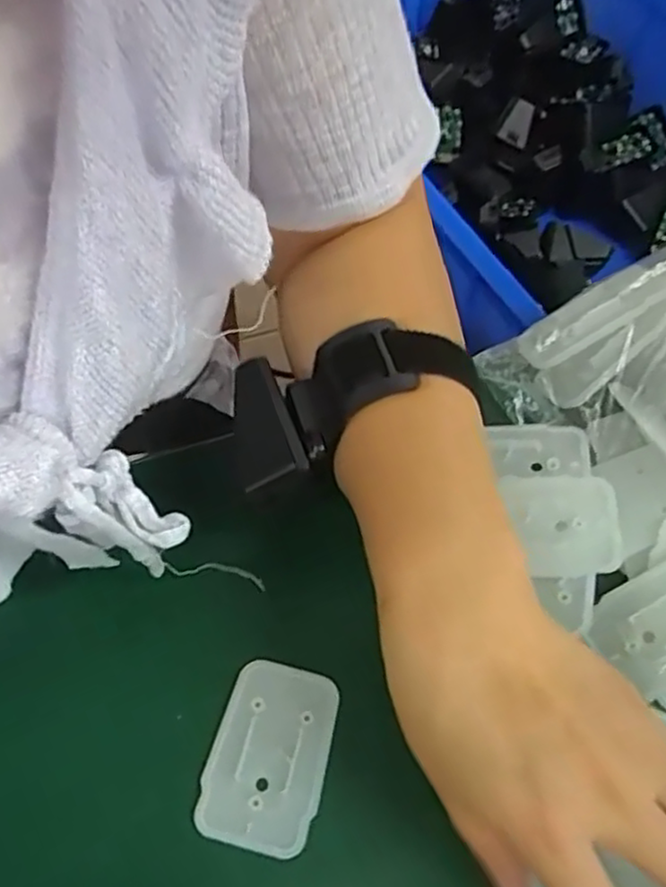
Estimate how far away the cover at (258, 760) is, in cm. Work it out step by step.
Edges: (296, 668), (242, 849)
Real size: about 7.5 cm
Size in pixels = sqrt((296 - 242)^2 + (849 - 668)^2) = 189 px
Focal length: about 690 px
Depth = focal length * real size / size in pixels = 690 * 7.5 / 189 = 27.4 cm
